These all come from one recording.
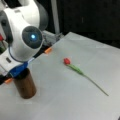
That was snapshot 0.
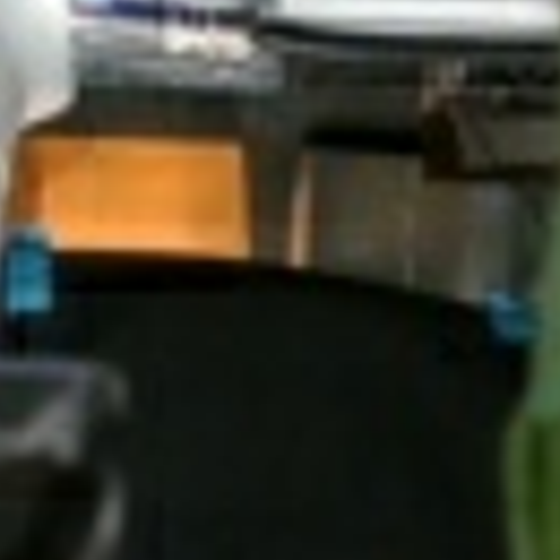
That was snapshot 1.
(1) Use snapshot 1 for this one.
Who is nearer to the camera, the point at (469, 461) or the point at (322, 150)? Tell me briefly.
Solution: The closer one is the point at (469, 461).
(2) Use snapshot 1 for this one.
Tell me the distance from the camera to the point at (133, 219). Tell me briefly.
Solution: It's about 218.4 centimeters away.
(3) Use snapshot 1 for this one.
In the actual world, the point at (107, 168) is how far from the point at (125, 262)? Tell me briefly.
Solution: It's about 110.3 centimeters.
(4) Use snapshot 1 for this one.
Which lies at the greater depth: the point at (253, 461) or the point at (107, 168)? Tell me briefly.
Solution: The more distant is the point at (107, 168).
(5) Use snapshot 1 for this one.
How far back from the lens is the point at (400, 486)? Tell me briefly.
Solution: I'd estimate 106.4 centimeters.
